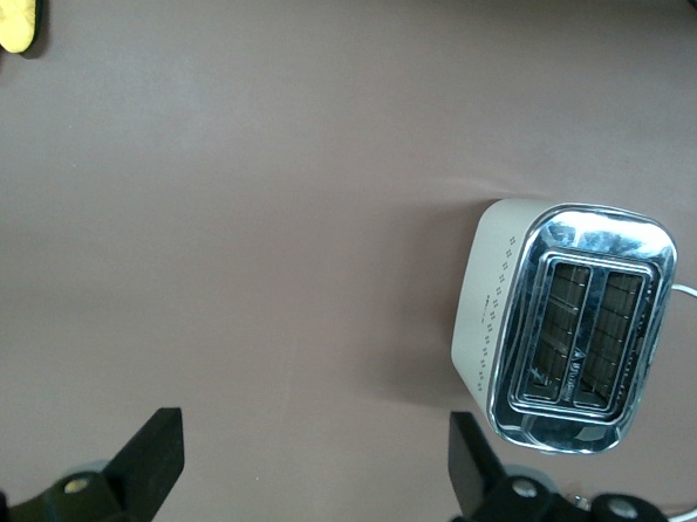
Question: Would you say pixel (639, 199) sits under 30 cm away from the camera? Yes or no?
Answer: no

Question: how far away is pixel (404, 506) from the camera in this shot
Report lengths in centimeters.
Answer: Somewhere near 66.6 cm.

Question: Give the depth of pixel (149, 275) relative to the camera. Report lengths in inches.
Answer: Roughly 23.7 in.

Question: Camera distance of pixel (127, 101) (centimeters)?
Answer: The depth is 56.3 cm.

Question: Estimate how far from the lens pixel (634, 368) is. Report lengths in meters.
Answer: The camera is 0.436 m from pixel (634, 368).

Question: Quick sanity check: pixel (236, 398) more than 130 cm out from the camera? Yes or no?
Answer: no

